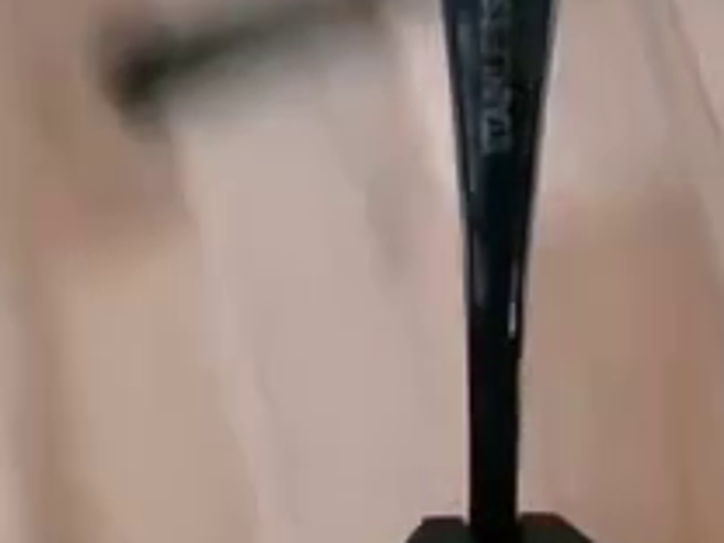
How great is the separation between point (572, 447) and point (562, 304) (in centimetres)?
2.2

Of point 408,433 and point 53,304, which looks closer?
point 408,433

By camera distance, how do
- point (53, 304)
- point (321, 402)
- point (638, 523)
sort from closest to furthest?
point (638, 523), point (321, 402), point (53, 304)

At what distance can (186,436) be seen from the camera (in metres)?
0.190

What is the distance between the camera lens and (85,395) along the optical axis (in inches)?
7.81

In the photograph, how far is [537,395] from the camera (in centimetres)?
17.1

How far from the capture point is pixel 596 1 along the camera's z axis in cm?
18.5

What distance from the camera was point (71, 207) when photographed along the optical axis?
0.209 m

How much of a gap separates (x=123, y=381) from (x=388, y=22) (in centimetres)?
7.7

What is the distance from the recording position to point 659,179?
0.571ft

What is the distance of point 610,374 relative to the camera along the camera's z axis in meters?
0.169

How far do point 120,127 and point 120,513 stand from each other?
0.070 metres

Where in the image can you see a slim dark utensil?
(492, 60)

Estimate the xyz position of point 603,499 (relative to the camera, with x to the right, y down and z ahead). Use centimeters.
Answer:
(3.6, 3.4, 16.5)

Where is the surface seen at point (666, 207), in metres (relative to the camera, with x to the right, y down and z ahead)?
(0.047, -0.010, 0.172)

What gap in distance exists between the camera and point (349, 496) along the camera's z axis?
0.178m

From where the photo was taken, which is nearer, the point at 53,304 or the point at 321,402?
the point at 321,402

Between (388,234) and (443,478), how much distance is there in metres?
0.041
